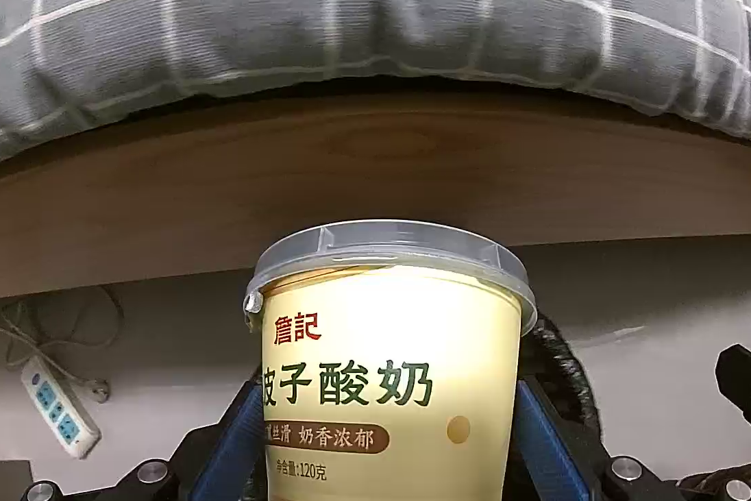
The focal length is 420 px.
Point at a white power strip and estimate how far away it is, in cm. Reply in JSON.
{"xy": [77, 434], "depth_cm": 44.8}
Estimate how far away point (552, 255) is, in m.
0.63
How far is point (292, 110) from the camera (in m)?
0.16
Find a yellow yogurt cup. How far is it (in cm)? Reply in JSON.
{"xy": [392, 325], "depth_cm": 8.9}
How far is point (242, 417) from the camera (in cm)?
9.3
